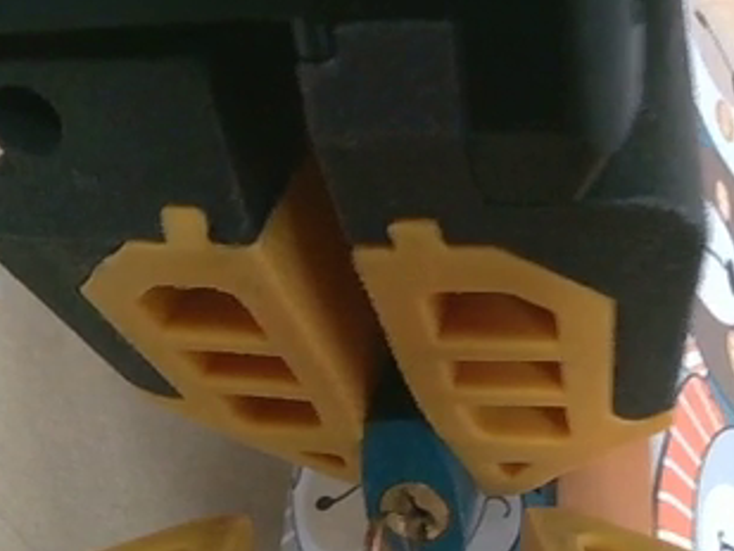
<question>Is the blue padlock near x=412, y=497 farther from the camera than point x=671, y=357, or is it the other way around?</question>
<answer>the blue padlock near x=412, y=497</answer>
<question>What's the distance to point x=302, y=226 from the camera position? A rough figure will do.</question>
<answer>0.08 m</answer>
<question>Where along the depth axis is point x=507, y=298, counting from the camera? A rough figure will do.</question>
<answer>0.08 m</answer>
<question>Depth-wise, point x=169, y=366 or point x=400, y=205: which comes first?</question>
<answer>point x=400, y=205</answer>
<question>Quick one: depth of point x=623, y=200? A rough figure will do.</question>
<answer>0.06 m</answer>
